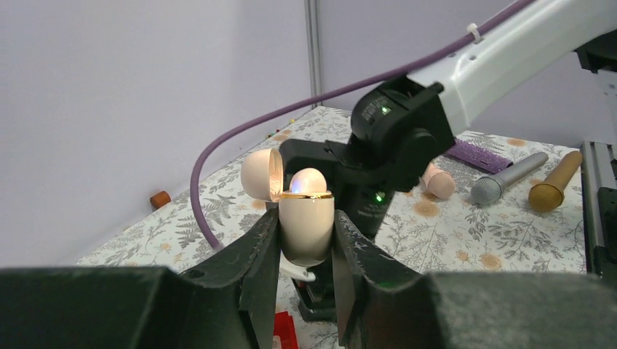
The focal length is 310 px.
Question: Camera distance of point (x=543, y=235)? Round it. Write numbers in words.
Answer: twenty inches

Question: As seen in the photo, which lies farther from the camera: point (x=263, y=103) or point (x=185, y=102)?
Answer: point (x=263, y=103)

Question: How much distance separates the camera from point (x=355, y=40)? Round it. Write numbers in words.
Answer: thirty-six inches

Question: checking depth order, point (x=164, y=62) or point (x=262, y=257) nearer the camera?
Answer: point (x=262, y=257)

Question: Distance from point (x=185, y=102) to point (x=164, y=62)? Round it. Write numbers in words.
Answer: three inches

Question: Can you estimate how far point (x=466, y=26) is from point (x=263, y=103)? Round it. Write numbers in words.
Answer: twenty-one inches

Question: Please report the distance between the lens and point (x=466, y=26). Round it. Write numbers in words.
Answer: twenty-nine inches

